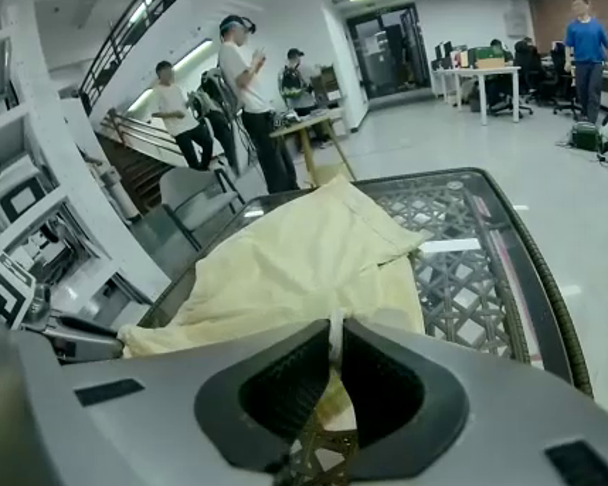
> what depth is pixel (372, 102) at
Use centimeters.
roughly 481.6 cm
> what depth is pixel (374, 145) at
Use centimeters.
roughly 260.5 cm
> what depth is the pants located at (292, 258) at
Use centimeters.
roughly 32.7 cm
